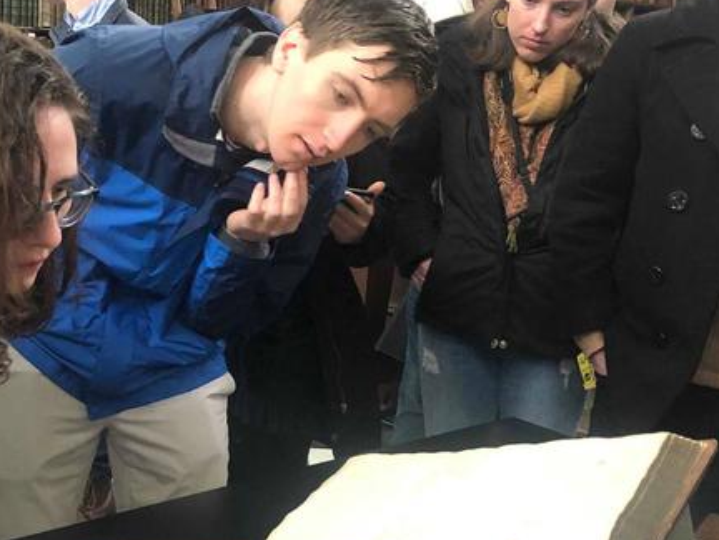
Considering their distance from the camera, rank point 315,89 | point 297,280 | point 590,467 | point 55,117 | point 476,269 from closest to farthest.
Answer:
point 590,467 → point 55,117 → point 315,89 → point 297,280 → point 476,269

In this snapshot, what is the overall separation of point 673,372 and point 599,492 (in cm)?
103

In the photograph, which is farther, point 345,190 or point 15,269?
point 345,190

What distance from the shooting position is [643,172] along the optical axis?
166 centimetres

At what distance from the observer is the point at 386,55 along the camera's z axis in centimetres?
133

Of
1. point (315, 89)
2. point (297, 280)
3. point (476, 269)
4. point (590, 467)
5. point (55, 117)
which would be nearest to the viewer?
point (590, 467)

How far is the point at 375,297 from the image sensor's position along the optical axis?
9.01 ft

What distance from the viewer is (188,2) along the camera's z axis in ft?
19.2

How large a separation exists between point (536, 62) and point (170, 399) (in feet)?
2.97

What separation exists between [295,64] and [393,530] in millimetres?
859

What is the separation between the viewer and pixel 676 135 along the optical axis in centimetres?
163

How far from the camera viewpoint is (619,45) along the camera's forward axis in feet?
5.54

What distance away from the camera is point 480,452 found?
76cm

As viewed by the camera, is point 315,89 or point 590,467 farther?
point 315,89

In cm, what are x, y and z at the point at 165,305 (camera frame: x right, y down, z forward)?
(-27, 5, 145)

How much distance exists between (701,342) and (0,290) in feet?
3.54

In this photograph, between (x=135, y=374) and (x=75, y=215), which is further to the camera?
(x=135, y=374)

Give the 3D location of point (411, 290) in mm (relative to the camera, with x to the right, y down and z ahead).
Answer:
(106, 43, 2154)

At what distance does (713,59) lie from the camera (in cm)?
162

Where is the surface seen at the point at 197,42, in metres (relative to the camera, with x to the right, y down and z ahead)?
(-0.22, -0.31, 1.42)

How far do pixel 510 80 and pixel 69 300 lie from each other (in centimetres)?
99

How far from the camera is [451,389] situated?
1.93 meters

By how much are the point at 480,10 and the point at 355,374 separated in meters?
0.71
